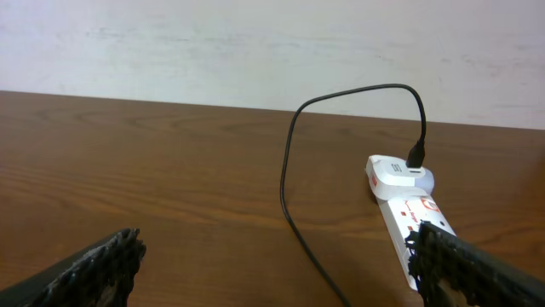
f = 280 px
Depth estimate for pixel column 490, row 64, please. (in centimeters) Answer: 54 cm.
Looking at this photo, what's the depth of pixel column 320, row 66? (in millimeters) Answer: Roughly 569 mm.
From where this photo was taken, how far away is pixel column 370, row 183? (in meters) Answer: Depth: 0.35 m.
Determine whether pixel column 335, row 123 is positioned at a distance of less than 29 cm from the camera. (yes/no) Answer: No
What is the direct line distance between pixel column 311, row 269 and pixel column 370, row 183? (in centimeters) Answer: 14 cm or so.
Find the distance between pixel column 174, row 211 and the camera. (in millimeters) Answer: About 339 mm.
